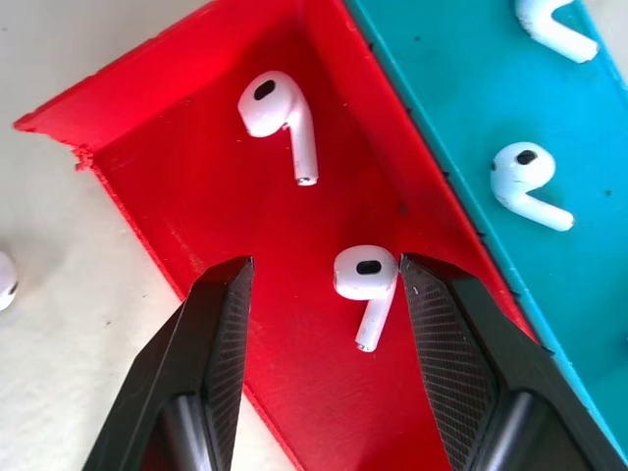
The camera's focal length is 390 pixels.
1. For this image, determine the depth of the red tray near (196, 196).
122 millimetres
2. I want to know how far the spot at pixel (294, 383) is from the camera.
125 millimetres
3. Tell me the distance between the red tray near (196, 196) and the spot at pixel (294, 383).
68 millimetres
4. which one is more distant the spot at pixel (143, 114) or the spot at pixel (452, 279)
The spot at pixel (143, 114)
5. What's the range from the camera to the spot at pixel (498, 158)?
114 millimetres
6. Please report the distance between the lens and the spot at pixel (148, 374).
61 millimetres
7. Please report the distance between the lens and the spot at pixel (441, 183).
94 millimetres
